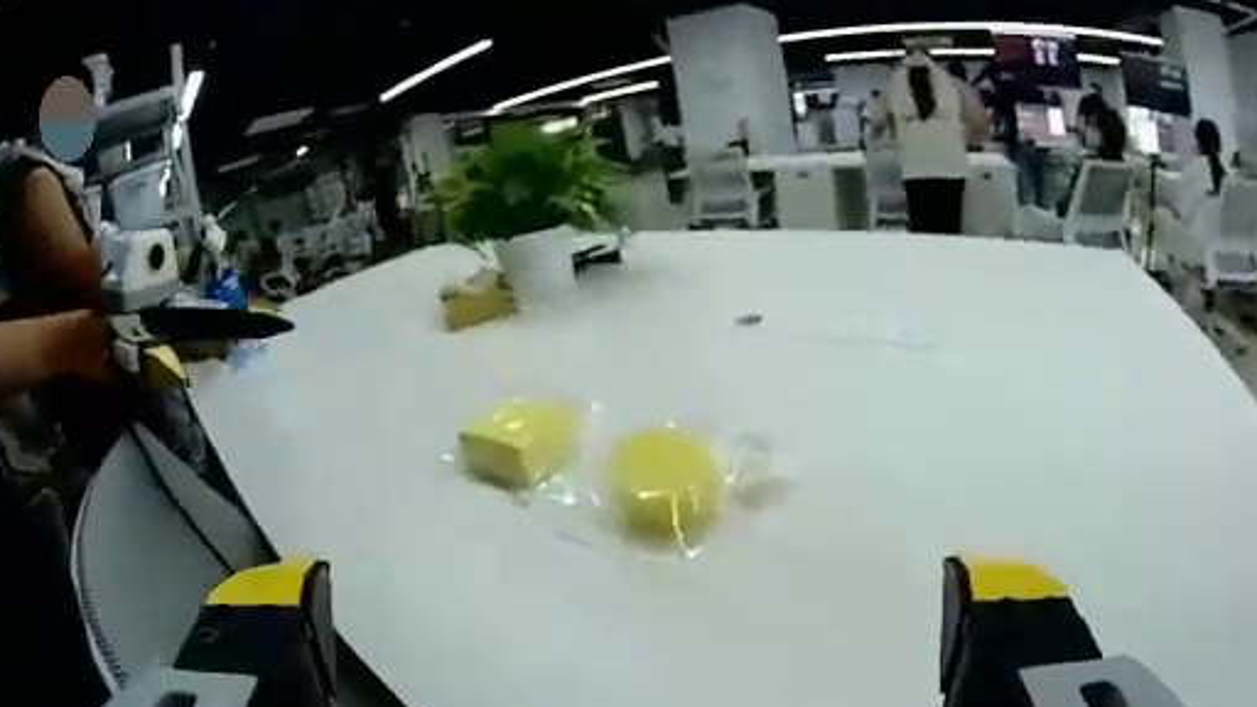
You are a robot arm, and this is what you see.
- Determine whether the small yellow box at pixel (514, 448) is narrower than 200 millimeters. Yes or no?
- yes
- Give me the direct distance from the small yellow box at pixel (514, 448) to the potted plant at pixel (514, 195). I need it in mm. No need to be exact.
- roughly 570 millimeters
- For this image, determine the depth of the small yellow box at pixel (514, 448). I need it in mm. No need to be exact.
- roughly 410 millimeters
